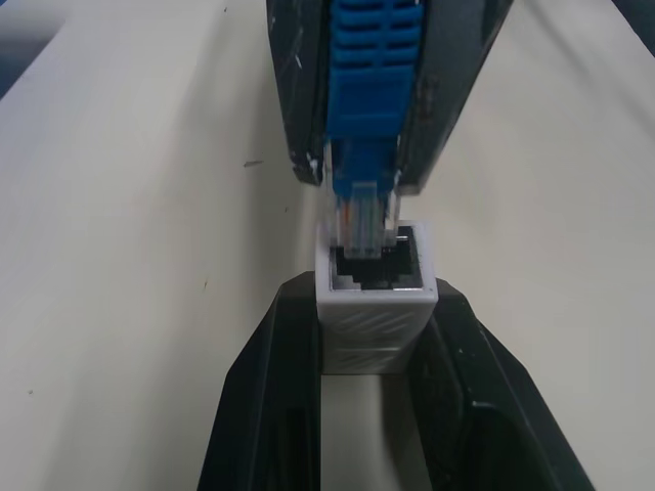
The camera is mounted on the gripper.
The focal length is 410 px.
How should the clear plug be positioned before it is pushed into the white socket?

Aligned squarely with the socket opening.

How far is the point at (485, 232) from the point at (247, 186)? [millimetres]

73 millimeters

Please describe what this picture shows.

A blue cable connector with a clear plastic plug is held by dark jaws just above the opening of a white socket, which is itself held between two black gripper fingers over a pale surface.

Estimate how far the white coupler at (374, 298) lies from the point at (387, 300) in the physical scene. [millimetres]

2 millimeters

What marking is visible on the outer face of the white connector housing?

The face of the white housing bears raised diagonal stripes.

